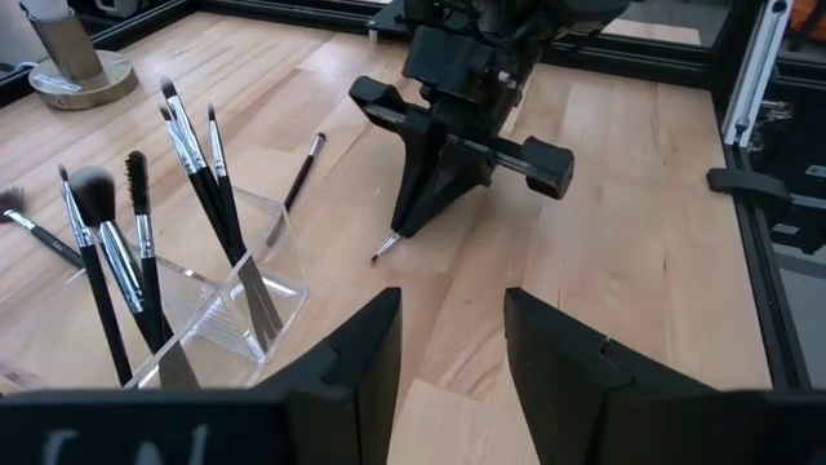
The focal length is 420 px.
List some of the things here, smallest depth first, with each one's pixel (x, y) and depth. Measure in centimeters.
black mascara wand: [137, 177]; 19.1 cm
clear acrylic organizer: [57, 340]; 26.0 cm
beige cylindrical stand: [76, 75]; 44.5 cm

